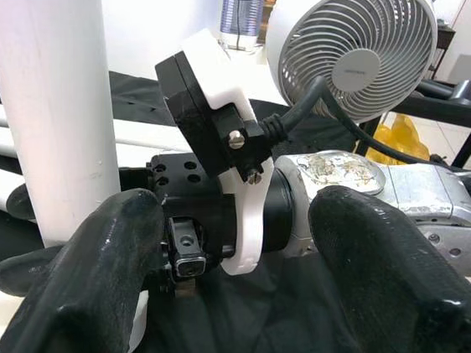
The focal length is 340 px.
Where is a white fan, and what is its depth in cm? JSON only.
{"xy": [354, 59], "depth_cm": 51.9}
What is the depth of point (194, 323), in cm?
21.3
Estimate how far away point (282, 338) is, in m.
0.214
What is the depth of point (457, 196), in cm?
17.0
